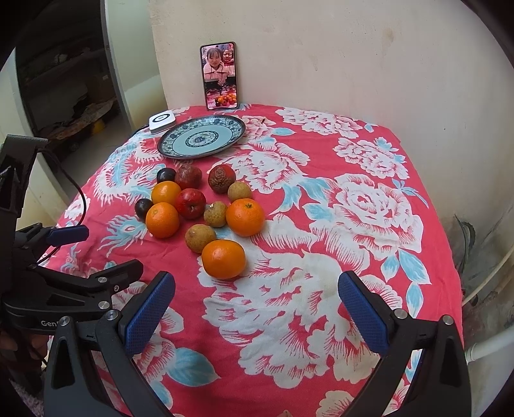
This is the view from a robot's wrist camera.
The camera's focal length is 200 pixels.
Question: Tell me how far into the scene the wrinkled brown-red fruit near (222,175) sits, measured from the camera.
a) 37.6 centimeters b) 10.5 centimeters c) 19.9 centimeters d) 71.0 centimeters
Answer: c)

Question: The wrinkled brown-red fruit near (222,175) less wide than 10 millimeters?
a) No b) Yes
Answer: a)

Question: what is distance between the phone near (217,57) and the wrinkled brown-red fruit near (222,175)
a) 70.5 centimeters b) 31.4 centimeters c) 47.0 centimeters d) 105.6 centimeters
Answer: b)

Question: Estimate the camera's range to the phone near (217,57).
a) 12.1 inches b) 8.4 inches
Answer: a)

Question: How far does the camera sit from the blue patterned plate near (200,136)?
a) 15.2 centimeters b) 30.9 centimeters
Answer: b)

